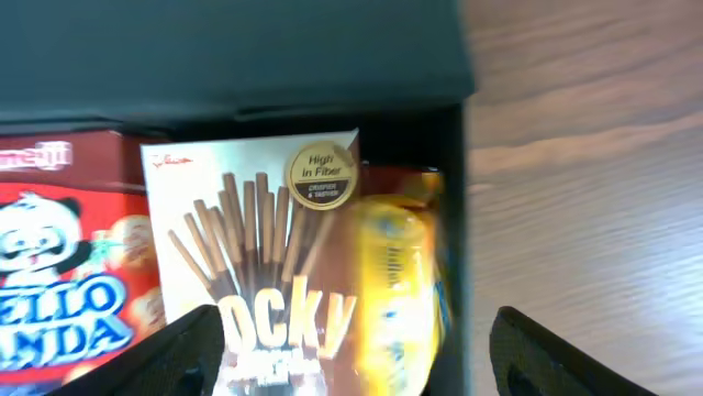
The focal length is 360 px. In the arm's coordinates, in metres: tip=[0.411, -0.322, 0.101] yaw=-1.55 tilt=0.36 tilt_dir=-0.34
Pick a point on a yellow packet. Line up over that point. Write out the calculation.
Yellow packet: pixel (401, 274)
Spot straight below the gripper: (339, 279)
Error right in the picture ≈ 0.023 m
Error up in the picture ≈ 0.002 m
Picture right, in the arm's axes = (cos(yaw), sin(yaw)) = (cos(-1.55), sin(-1.55)) = (0.021, -1.000)
Picture up, in the arm's axes = (-sin(yaw), cos(yaw)) = (1.000, 0.021)
Move = error right * picture right + error up * picture up = 0.023 * (0.021, -1.000) + 0.002 * (1.000, 0.021) = (0.002, -0.023) m
Target = tip + move = (0.411, -0.322) + (0.002, -0.023) = (0.413, -0.345) m
Distance to move = sqrt(0.002^2 + (-0.023)^2) = 0.023 m
Lined up to begin with (within 0.02 m)? 0.023 >= 0.02, so no
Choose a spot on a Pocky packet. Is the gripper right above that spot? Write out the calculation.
Pocky packet: pixel (264, 274)
Spot straight below the gripper: (339, 279)
Error right in the picture ≈ -0.027 m
Error up in the picture ≈ 0.002 m
Picture right, in the arm's axes = (cos(yaw), sin(yaw)) = (cos(-1.55), sin(-1.55)) = (0.021, -1.000)
Picture up, in the arm's axes = (-sin(yaw), cos(yaw)) = (1.000, 0.021)
Move = error right * picture right + error up * picture up = -0.027 * (0.021, -1.000) + 0.002 * (1.000, 0.021) = (0.001, 0.027) m
Target = tip + move = (0.411, -0.322) + (0.001, 0.027) = (0.412, -0.295) m
Distance to move = sqrt(0.001^2 + 0.027^2) = 0.027 m
Lined up (within 0.02 m)? 0.027 >= 0.02, so no
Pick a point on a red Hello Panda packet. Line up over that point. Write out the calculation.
Red Hello Panda packet: pixel (66, 274)
Spot straight below the gripper: (339, 279)
Error right in the picture ≈ -0.094 m
Error up in the picture ≈ 0.003 m
Picture right, in the arm's axes = (cos(yaw), sin(yaw)) = (cos(-1.55), sin(-1.55)) = (0.021, -1.000)
Picture up, in the arm's axes = (-sin(yaw), cos(yaw)) = (1.000, 0.021)
Move = error right * picture right + error up * picture up = -0.094 * (0.021, -1.000) + 0.003 * (1.000, 0.021) = (0.001, 0.094) m
Target = tip + move = (0.411, -0.322) + (0.001, 0.094) = (0.412, -0.228) m
Distance to move = sqrt(0.001^2 + 0.094^2) = 0.094 m
Lined up to begin with (within 0.02 m)? 0.094 >= 0.02, so no
